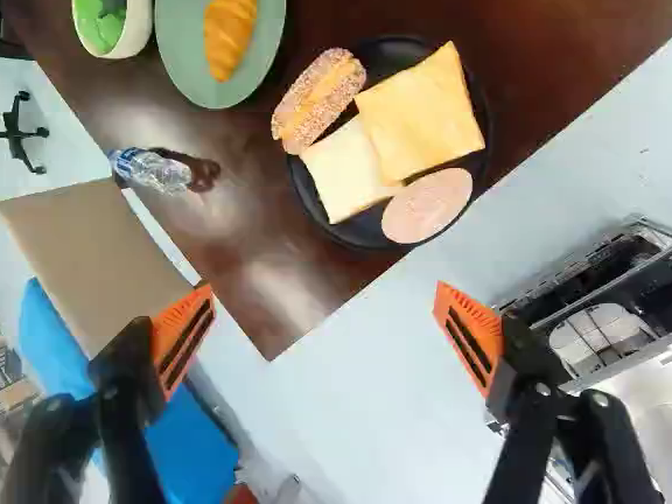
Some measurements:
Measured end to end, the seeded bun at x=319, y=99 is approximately 0.126 m.
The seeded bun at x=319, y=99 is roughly 0.062 m across.
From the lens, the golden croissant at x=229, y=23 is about 0.372 m away.
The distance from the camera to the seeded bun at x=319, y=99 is 0.316 m.
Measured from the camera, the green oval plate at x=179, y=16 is 0.439 m away.
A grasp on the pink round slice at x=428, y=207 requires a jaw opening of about 0.060 m.
